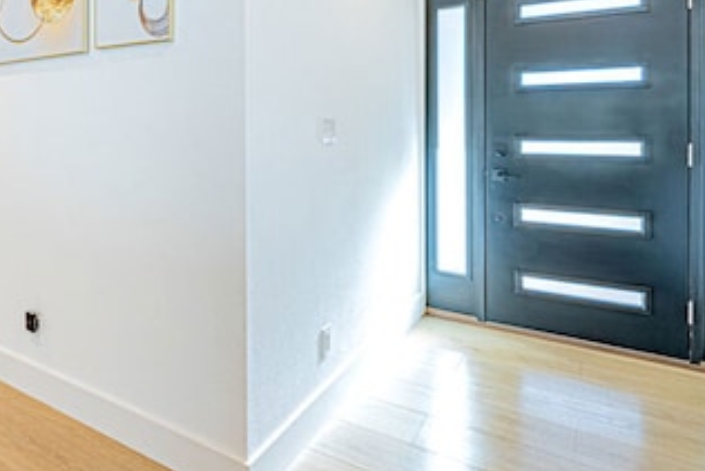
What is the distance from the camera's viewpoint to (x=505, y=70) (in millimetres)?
3163

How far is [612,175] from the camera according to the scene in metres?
3.09

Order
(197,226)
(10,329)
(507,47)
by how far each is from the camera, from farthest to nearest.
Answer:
1. (507,47)
2. (10,329)
3. (197,226)

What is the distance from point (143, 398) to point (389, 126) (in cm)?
177

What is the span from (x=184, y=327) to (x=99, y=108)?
878mm

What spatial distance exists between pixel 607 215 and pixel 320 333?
5.83 feet

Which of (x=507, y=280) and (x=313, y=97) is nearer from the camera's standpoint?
(x=313, y=97)

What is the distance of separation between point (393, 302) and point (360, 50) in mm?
1356

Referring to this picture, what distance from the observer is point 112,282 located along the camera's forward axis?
1.95 metres

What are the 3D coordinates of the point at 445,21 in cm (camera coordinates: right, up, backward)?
(54, 132, -326)

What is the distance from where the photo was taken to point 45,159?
2.04 meters

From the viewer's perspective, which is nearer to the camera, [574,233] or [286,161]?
[286,161]

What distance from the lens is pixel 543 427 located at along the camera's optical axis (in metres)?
2.45

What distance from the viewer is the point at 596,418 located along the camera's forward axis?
2565mm

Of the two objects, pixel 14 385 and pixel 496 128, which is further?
pixel 496 128

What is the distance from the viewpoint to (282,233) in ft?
6.16

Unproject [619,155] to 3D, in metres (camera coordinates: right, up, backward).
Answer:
(1.32, 0.45, -3.06)

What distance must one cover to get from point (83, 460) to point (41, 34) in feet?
5.46

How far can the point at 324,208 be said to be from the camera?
7.19ft

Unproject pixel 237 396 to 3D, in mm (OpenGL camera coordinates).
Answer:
(-387, -500, -1781)

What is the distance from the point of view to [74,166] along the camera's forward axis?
1961mm

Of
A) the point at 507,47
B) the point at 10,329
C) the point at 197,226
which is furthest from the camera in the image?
the point at 507,47

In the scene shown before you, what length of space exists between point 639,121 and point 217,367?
7.98 ft
